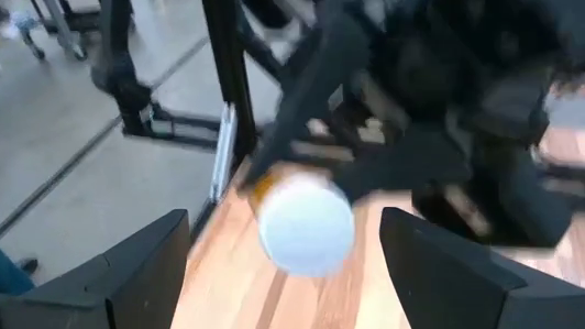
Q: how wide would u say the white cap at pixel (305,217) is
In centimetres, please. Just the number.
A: 3
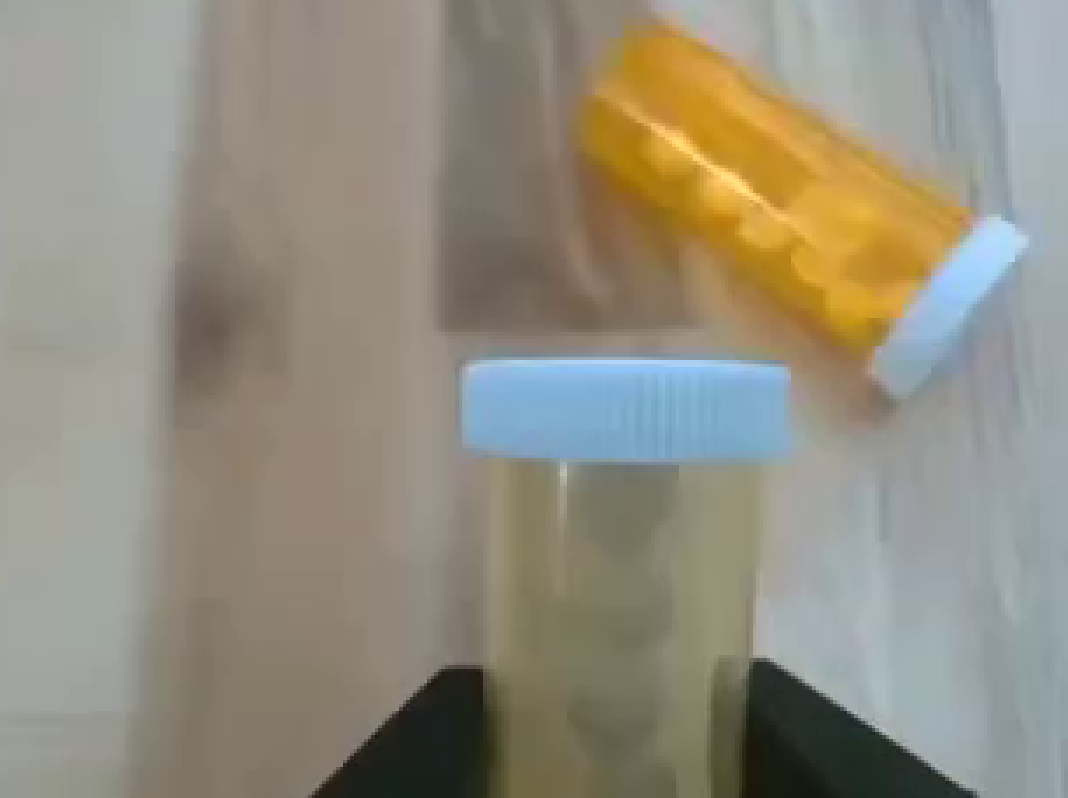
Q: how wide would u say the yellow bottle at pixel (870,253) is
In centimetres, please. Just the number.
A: 2
